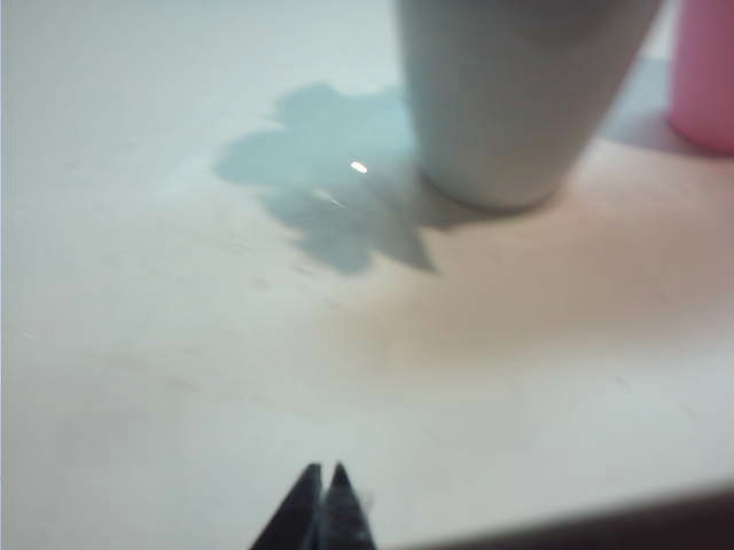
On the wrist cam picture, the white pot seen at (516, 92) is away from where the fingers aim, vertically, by 4cm up.
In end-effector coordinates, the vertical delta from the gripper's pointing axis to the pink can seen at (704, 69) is 4cm up.
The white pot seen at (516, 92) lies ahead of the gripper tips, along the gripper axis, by 17cm.
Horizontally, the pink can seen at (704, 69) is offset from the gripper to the right.
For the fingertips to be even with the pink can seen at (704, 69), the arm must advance 27cm.
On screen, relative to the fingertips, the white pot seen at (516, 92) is higher.
